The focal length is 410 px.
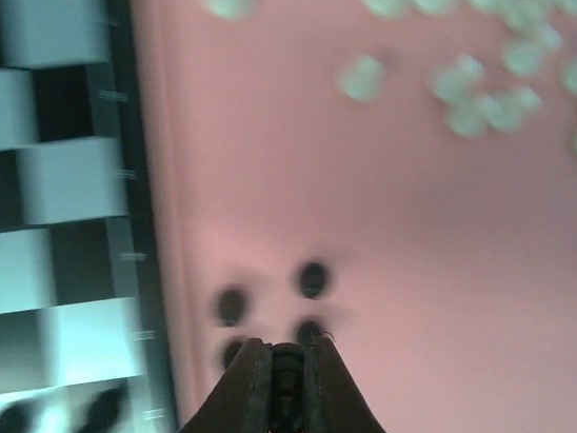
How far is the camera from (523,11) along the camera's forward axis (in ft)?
0.582

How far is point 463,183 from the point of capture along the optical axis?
18.2 cm

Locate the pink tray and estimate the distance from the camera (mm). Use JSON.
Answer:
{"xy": [390, 236], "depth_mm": 181}

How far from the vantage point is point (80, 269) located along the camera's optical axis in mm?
164

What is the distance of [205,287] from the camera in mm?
177

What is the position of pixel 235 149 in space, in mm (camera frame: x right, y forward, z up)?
(-23, 179, 29)

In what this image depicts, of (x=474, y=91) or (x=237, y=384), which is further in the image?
(x=474, y=91)

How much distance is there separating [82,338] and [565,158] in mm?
220

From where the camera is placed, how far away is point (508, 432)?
0.592 feet

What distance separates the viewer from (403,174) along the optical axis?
0.181 m

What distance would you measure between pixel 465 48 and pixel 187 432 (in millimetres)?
187

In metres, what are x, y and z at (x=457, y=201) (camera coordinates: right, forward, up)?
(0.074, 0.182, 0.007)

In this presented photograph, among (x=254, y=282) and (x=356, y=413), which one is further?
(x=254, y=282)

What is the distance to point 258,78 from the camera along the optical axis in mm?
180

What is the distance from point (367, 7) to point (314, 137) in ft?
0.206

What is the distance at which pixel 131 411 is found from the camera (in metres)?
0.163

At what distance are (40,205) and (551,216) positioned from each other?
0.712 ft
